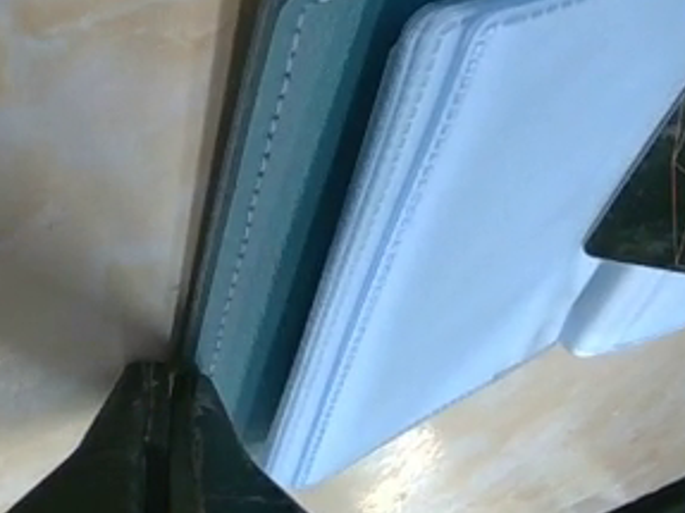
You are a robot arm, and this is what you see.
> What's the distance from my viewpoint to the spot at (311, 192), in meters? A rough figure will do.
0.13 m
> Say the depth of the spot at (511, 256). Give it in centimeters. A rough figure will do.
16 cm
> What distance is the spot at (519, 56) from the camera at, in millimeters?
120 mm
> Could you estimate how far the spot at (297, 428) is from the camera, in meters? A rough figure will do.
0.16 m
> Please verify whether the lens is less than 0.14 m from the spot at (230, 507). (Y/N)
Y
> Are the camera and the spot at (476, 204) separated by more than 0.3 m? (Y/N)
N
